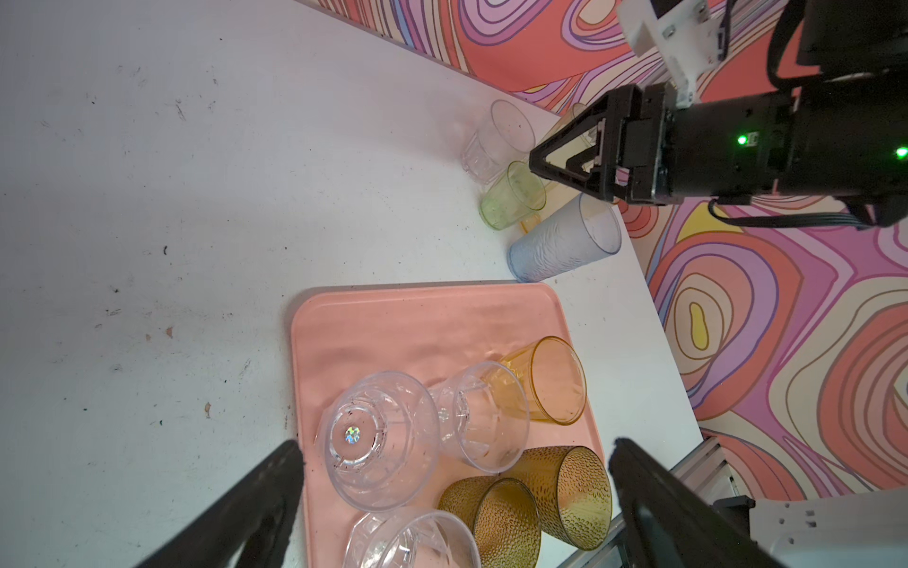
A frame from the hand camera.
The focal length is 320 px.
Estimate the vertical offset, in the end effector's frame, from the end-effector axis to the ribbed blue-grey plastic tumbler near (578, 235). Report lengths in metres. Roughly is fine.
down 0.04 m
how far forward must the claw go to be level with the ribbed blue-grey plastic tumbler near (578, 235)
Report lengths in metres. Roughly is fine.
about 0.30 m
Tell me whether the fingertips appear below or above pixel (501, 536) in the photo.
above
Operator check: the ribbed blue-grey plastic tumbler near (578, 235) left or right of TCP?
right
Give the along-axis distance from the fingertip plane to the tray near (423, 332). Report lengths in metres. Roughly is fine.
about 0.23 m
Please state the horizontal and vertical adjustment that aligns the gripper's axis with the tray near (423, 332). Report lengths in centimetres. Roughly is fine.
left 4 cm and down 13 cm
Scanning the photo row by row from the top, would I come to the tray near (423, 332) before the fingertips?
yes
